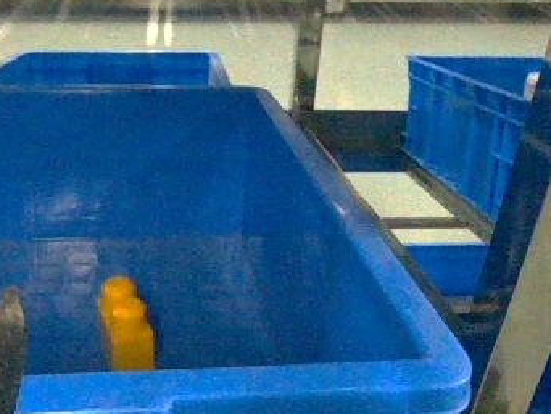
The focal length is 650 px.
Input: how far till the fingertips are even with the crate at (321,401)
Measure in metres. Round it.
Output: 0.08 metres along the approach axis.
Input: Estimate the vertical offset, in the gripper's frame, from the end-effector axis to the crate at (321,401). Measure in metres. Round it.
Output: The gripper should go 0.11 metres down.
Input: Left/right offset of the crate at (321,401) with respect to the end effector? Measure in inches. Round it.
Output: I'd say 1 inch to the right.
